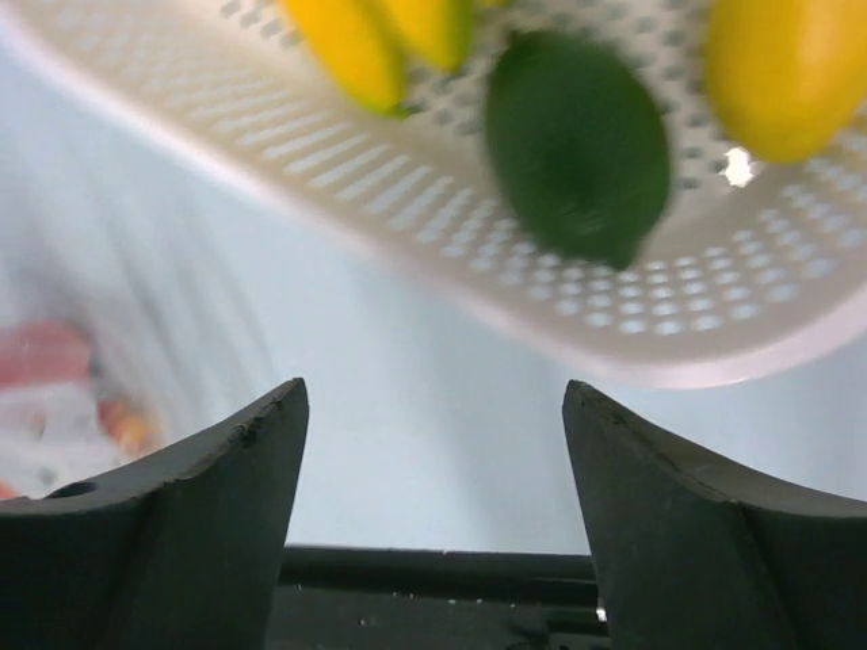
**Question:** Tell me the distance from the viewpoint to the dark green vegetable at pixel (576,142).
**Answer:** About 17.8 centimeters.

**Question:** To pick up the dark green vegetable at pixel (576,142), how wide is it across?
**Answer:** The dark green vegetable at pixel (576,142): about 6.8 centimeters.

**Question:** I'm wondering how far the yellow fruit at pixel (779,75) is from the dark green vegetable at pixel (576,142).
**Answer:** Looks like 6.2 centimeters.

